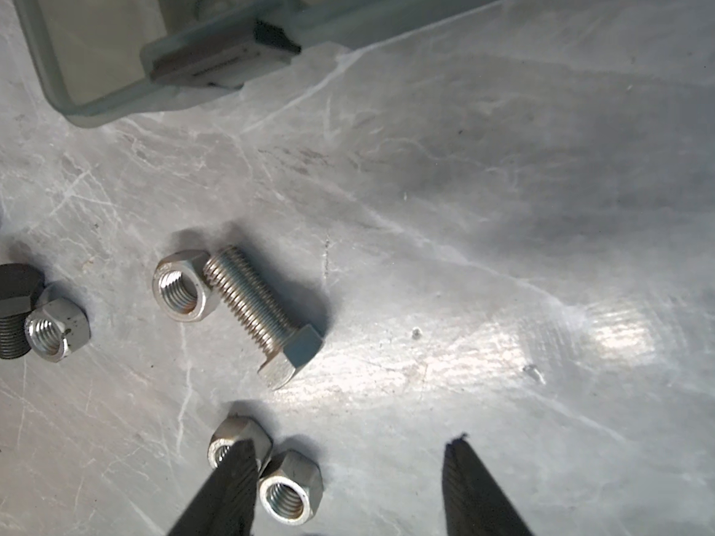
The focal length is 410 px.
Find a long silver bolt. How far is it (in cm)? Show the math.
Location: (291, 342)
Edge pixels: (205, 265), (301, 368)
Span in pixels = sqrt((301 - 205)^2 + (368 - 265)^2) = 141 px
Actual span ≈ 4.9 cm
Depth = focal length * actual span / span in pixels = 410 * 4.9 / 141 = 14.2 cm
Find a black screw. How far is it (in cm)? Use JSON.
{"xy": [3, 289], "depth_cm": 18.0}
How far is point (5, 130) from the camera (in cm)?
18.2
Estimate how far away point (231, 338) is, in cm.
17.4
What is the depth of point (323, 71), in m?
0.138
